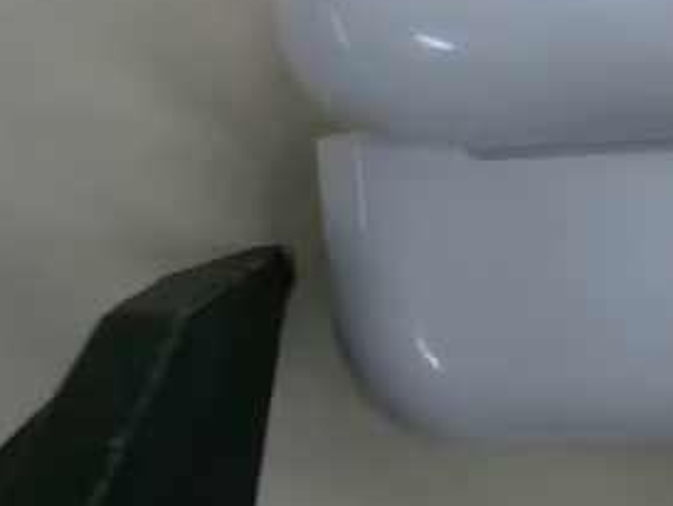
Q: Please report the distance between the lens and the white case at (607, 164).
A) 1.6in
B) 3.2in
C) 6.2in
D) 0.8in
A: B
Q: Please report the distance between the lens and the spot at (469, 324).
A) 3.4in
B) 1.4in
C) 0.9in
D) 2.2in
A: A
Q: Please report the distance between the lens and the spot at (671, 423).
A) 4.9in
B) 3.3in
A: B
